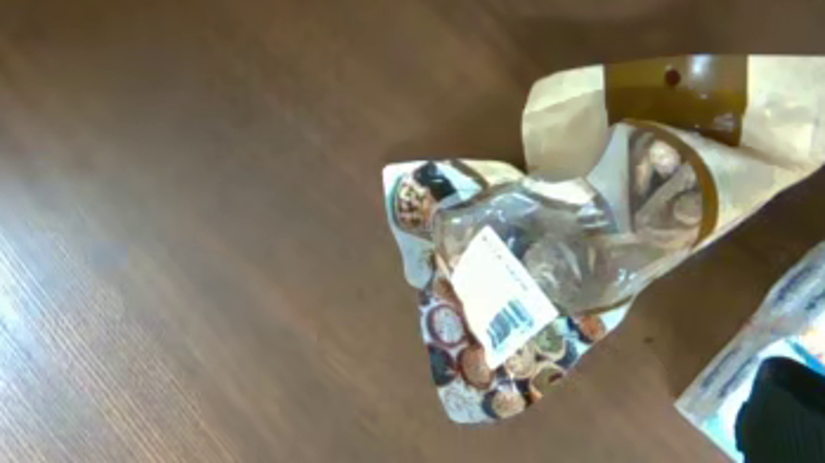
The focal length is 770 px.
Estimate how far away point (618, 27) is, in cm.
41.0
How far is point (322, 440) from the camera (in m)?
0.393
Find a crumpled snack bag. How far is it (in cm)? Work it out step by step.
Pixel: (547, 279)
Opposite edges: (551, 75), (663, 272)
Size in pixels = sqrt((663 - 551)^2 + (272 - 75)^2) = 227 px
Actual size: about 10.5 cm
Depth = focal length * actual size / size in pixels = 770 * 10.5 / 227 = 35.6 cm
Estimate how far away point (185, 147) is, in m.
0.433
